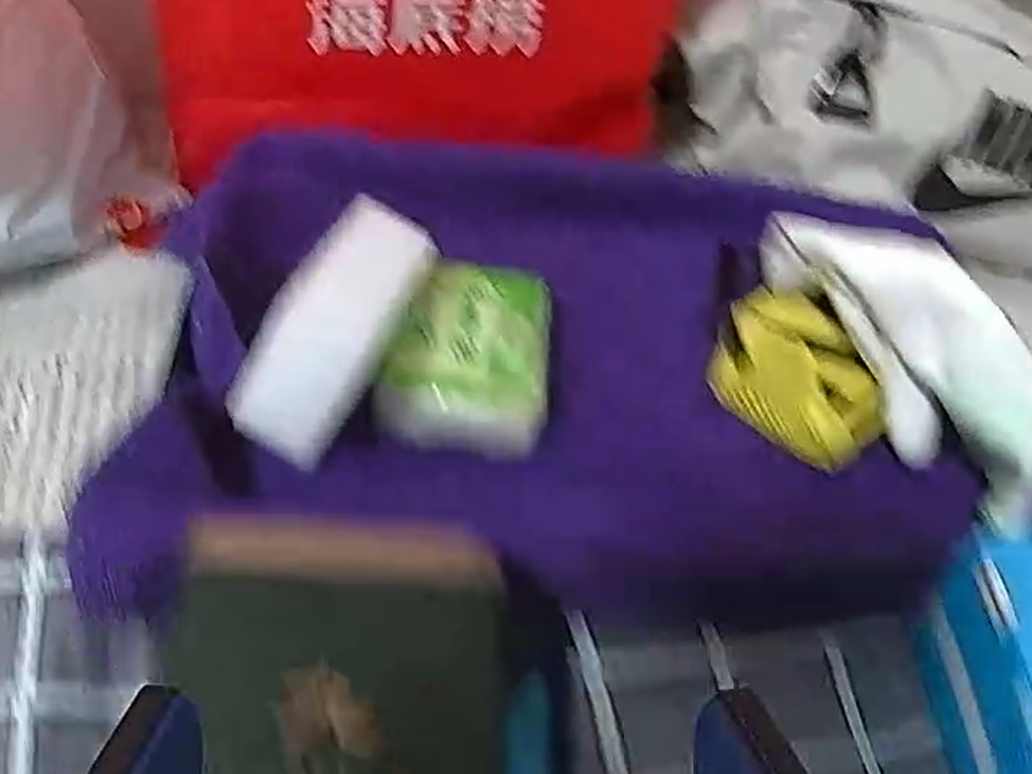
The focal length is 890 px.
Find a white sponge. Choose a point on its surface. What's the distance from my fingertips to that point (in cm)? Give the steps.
Where the fingertips would meet: pixel (446, 704), depth ~ 13.1 cm
White sponge: pixel (326, 332), depth ~ 25.5 cm
Ahead = object depth - fingertip depth = 25.5 - 13.1 = 12.4 cm
Right of the fingertips ~ -3.5 cm
Down from the fingertips ~ -7.6 cm
Straight-line distance = sqrt(ahead**2 + right**2 + down**2) = sqrt(12.4**2 + (-3.5)**2 + (-7.6)**2) = 15.0 cm
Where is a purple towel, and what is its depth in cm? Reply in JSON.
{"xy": [607, 469], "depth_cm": 30.4}
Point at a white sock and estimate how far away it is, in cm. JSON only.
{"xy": [939, 325], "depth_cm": 27.3}
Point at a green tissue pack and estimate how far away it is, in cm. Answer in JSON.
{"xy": [470, 353], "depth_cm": 29.9}
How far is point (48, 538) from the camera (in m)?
0.256
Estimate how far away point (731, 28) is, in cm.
38.2
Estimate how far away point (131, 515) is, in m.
0.221
